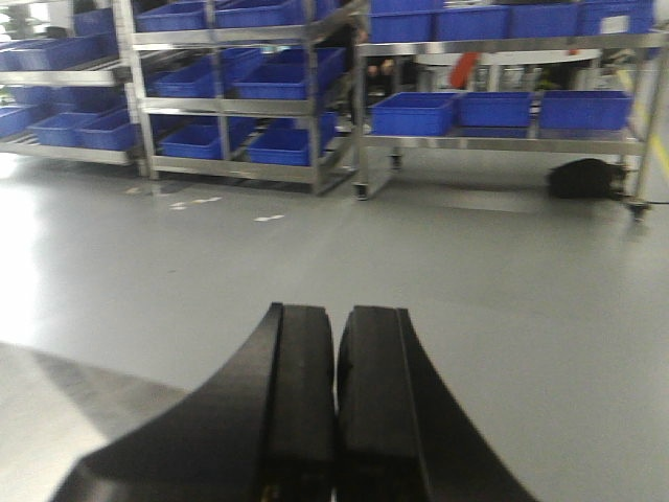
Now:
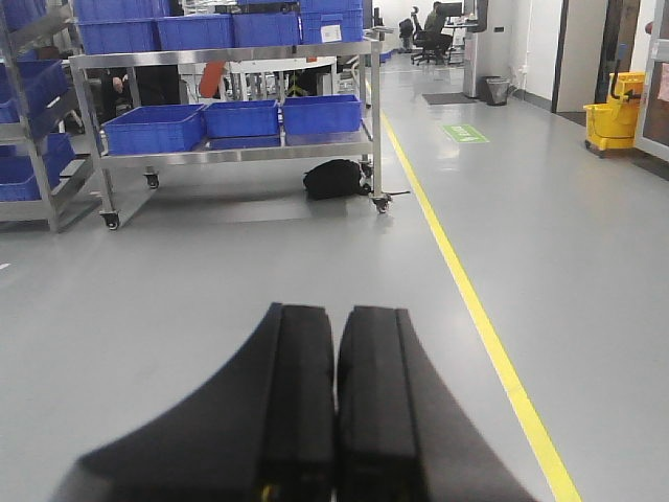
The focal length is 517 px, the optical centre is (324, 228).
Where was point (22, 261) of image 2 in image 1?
[290, 215]
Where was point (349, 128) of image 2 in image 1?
[611, 126]
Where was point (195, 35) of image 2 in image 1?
[471, 26]
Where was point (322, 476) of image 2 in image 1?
on the gripper
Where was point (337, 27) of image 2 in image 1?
[623, 18]
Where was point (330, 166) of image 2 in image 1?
[580, 165]
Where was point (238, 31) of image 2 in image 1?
[515, 22]
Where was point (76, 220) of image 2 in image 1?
[331, 188]
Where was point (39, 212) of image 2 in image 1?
[308, 177]
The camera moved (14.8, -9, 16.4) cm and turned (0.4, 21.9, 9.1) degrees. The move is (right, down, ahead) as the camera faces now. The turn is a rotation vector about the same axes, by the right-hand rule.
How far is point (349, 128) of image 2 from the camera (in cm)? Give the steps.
Same point in image 1: (611, 126)
Lens distortion: small
Without the rotation = (611, 126) rotated by (-0.4, -21.9, -9.1) degrees = (373, 117)
Shift in x = 373 - 349 = 24 px
Pixels from centre = 373 - 324 = 49 px
Depth = (focal length · move right - pixels from centre · move ahead) / shift = (517 · 14.8 - 49 · 16.4) / 24 = (7651.6 - 803.6) / 24 = 6848 / 24 = 285.3 cm
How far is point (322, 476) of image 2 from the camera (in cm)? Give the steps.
Same point in image 1: it moves with the camera, so can't triangulate
Depth ≈ 7.3 cm
